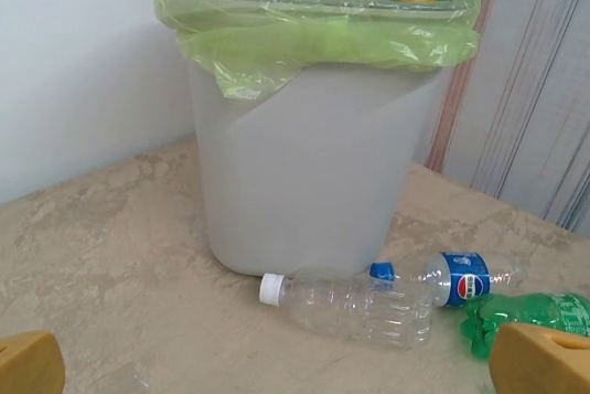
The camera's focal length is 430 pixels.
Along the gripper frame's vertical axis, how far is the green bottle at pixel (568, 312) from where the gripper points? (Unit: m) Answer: Down: 0.198 metres
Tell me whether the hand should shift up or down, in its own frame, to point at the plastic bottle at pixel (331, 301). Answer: Down
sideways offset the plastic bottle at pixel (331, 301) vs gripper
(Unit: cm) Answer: Right: 5.5 centimetres
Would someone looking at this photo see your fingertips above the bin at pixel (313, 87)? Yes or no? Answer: No
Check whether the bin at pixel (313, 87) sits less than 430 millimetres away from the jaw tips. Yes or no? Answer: Yes
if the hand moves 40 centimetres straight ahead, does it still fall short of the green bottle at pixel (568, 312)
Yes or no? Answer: No
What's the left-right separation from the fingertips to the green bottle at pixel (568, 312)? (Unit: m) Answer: Right: 0.269 metres
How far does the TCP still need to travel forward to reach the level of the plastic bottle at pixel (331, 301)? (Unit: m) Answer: ~0.244 metres
